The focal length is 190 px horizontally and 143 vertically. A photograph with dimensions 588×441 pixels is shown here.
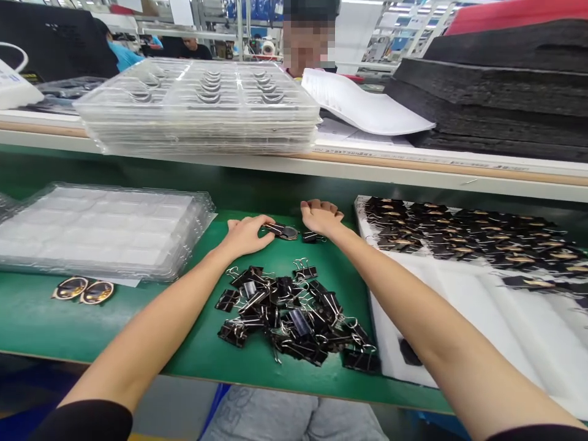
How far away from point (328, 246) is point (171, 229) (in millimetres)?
335

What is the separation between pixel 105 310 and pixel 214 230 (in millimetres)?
253

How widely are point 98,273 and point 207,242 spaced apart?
0.625 ft

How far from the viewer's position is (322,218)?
41.3 cm

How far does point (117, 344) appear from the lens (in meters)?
0.195

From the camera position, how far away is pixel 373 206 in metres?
0.494

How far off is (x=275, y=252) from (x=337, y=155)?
26.4 centimetres

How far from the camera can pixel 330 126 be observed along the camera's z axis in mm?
338

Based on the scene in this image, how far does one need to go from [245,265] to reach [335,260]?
194 millimetres

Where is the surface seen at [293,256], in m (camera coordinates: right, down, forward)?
(-0.002, 0.100, 0.409)

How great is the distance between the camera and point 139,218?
0.352 metres

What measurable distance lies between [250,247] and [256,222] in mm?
65

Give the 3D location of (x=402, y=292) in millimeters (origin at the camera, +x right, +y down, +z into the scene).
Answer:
(129, 117, 255)

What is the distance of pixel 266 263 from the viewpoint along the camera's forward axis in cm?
37.9

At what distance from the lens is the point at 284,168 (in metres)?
0.295

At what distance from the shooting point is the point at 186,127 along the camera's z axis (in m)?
0.178

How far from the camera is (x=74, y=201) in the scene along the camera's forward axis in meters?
0.348

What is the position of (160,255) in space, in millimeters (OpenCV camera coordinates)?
(-232, 81, 306)
